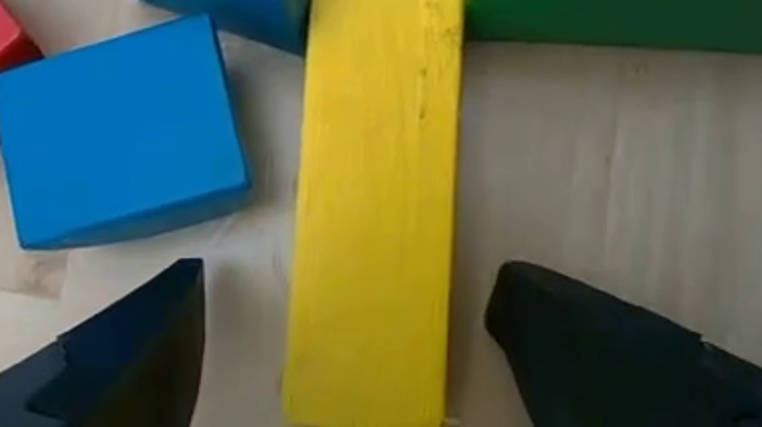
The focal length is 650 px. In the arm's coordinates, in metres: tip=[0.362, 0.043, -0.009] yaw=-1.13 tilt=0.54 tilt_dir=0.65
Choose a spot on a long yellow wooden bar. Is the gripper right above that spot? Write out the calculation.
Long yellow wooden bar: pixel (379, 191)
Going straight down, the gripper lands at: (353, 298)
Offset right in the picture ≈ 0.005 m
Offset up in the picture ≈ 0.015 m
Picture right, in the arm's axes = (cos(yaw), sin(yaw)) = (cos(-1.13), sin(-1.13)) = (0.427, -0.904)
Picture up, in the arm's axes = (-sin(yaw), cos(yaw)) = (0.904, 0.427)
Move = offset right × picture right + offset up × picture up = 0.005 × (0.427, -0.904) + 0.015 × (0.904, 0.427) = (0.016, 0.002) m
Target = tip + move = (0.362, 0.043) + (0.016, 0.002) = (0.378, 0.045) m
Distance to move = √(0.016² + 0.002²) = 0.016 m
Lined up (within 0.02 m)? 0.016 < 0.02, so yes
